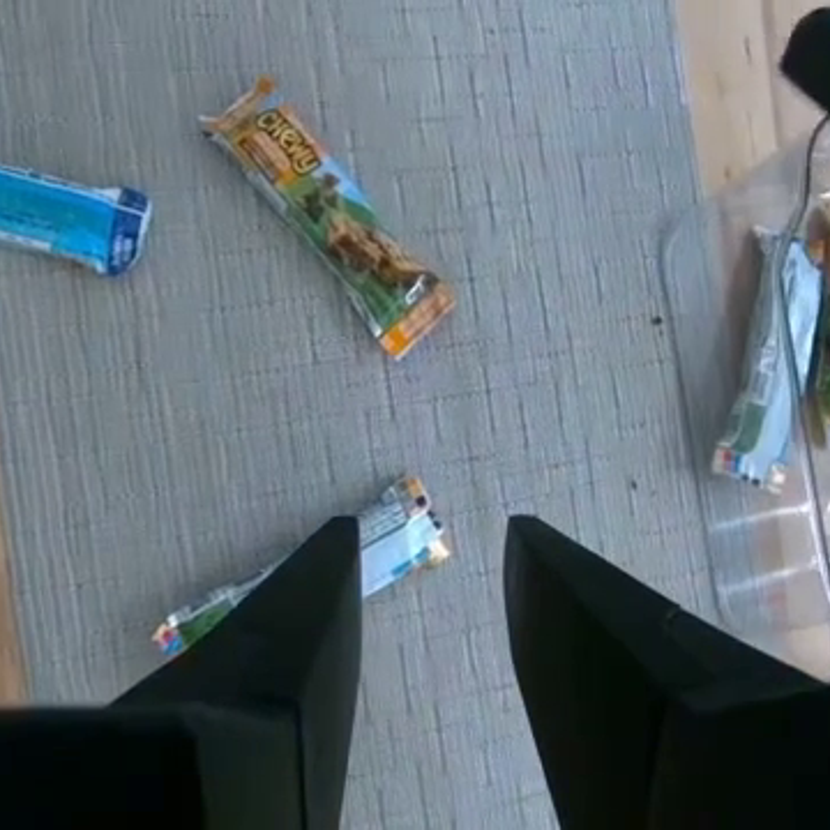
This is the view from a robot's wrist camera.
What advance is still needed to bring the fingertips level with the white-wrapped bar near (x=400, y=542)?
~19.8 centimeters
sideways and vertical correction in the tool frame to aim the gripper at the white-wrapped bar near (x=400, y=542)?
right 0.6 centimeters; down 11.5 centimeters
